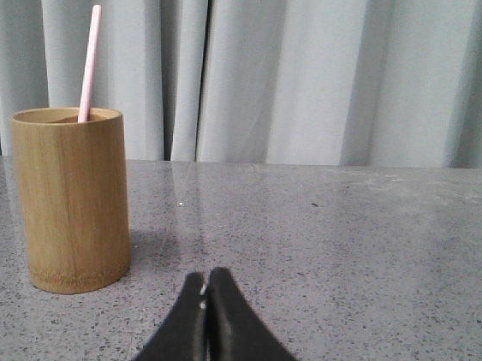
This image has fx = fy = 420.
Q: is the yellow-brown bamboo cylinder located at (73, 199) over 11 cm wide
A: No
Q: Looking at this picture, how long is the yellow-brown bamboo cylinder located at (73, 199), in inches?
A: Probably 5.9 in.
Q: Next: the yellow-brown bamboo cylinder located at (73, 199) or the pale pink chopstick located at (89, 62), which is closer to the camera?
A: The yellow-brown bamboo cylinder is the nearer one.
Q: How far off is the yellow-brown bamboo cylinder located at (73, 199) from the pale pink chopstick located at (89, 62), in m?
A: Roughly 0.130 m.
